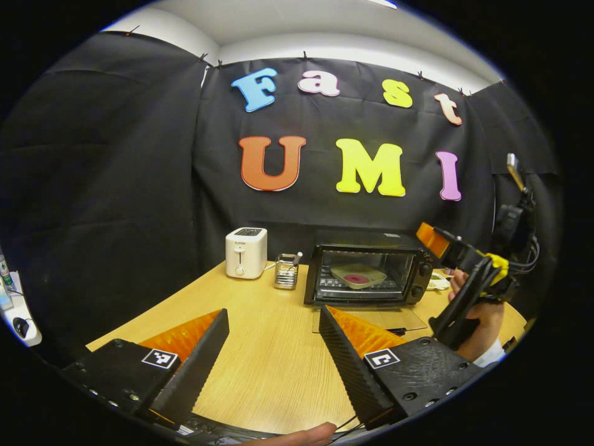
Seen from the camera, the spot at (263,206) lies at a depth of 85.5 cm.
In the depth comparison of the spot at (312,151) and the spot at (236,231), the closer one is the spot at (236,231).
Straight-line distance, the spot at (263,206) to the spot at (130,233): 57.6 cm.
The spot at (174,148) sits 67.3 cm from the camera.
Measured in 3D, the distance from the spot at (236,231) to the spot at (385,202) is 63.6 cm.
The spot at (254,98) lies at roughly 80.0 cm from the camera.
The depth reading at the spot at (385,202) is 81.6 cm.
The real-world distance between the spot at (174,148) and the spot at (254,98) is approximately 49.0 cm.
